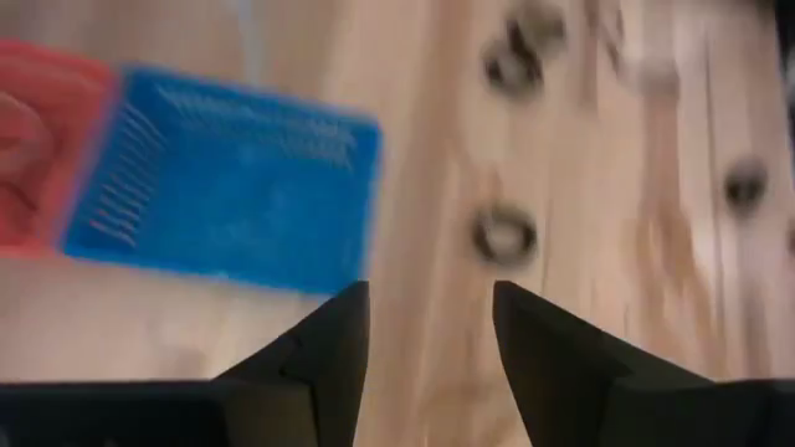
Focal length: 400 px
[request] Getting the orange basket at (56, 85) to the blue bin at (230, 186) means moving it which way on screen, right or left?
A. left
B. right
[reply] B
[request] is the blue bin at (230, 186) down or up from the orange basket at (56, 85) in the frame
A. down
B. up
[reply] A
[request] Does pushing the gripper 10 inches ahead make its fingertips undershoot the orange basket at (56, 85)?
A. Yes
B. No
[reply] B
